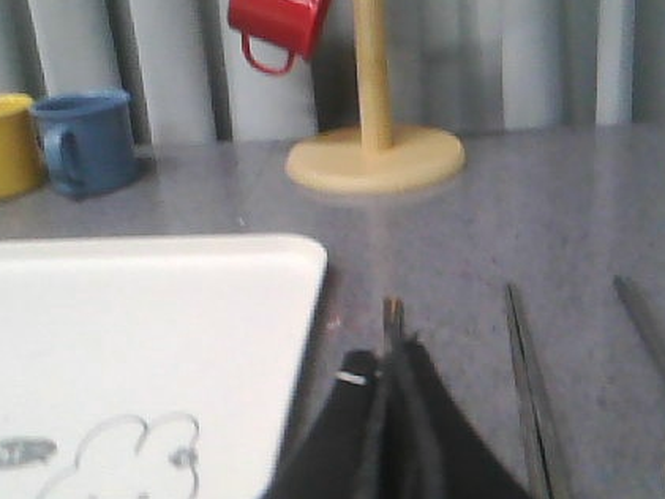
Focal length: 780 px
**Question:** From where the camera sits, does the point at (597,109) lie nearer than the point at (498,488)?
(A) No (B) Yes
**Answer:** (A)

**Question:** please estimate depth for the point at (131,158)
(A) 46.0 inches (B) 14.1 inches (C) 83.1 inches (D) 25.5 inches
**Answer:** (D)

**Question:** I want to know how far the point at (545,75) is from the camera.
(A) 116.2 inches (B) 12.8 inches (C) 26.6 inches (D) 55.6 inches
**Answer:** (C)

**Question:** What's the z-distance of the point at (588,458) from the camera?
(A) 23.8 inches (B) 11.8 inches
**Answer:** (B)

**Question:** Quick one: depth of the point at (515,166)?
(A) 5.2 inches (B) 11.2 inches (C) 24.1 inches (D) 51.9 inches
**Answer:** (C)

**Question:** How far into the scene is the point at (105,349), counting from the camera?
(A) 15.7 inches (B) 9.1 inches
**Answer:** (A)

**Question:** What's the as-the-crow-flies distance from the point at (545,75) to the point at (515,166)?
(A) 4.7 inches (B) 10.2 inches (C) 22.4 inches (D) 48.8 inches
**Answer:** (A)

